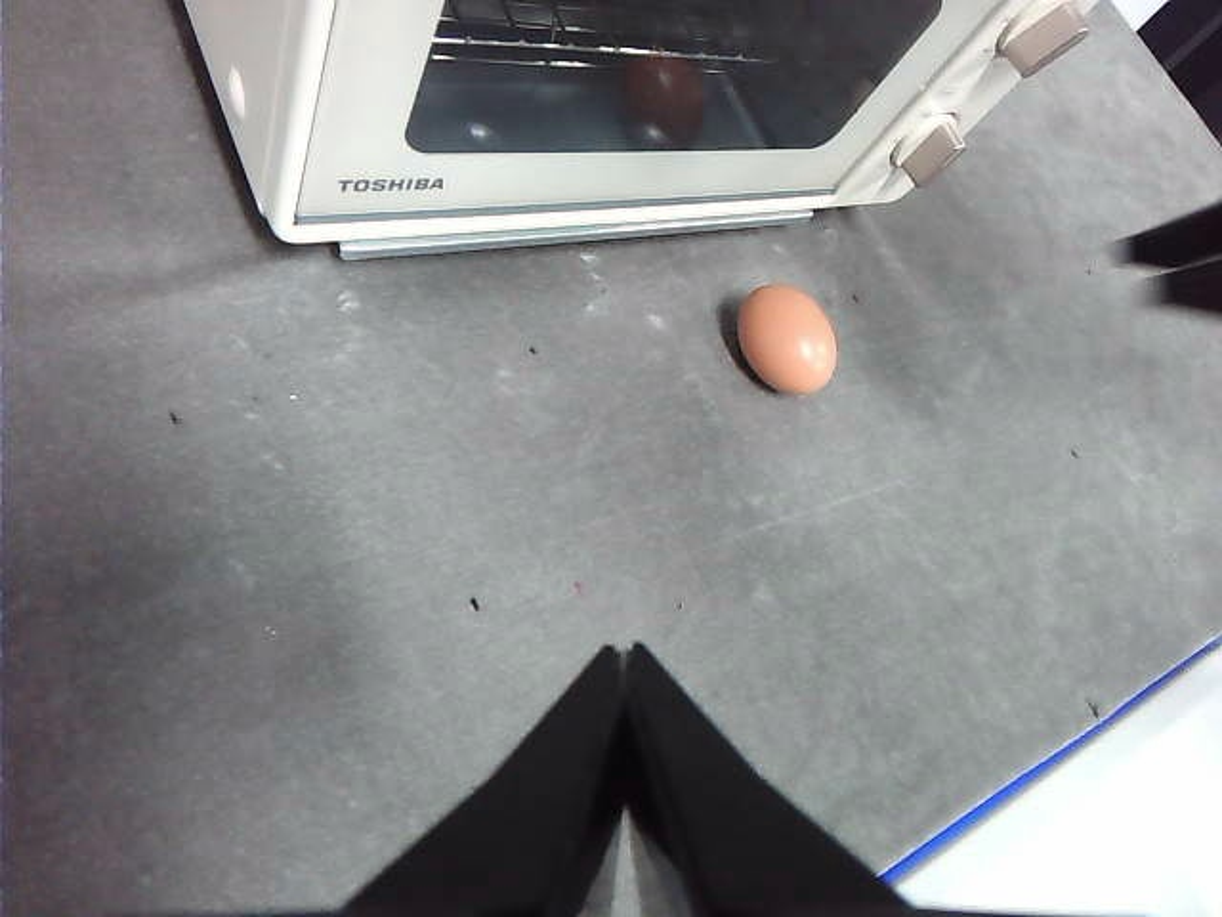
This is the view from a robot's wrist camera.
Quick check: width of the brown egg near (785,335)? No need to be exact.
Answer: 0.05 metres
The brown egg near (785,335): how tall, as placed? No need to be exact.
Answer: 0.03 metres
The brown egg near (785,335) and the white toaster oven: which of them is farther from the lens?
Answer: the brown egg
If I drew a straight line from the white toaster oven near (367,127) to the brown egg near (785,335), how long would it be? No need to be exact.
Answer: 0.22 metres
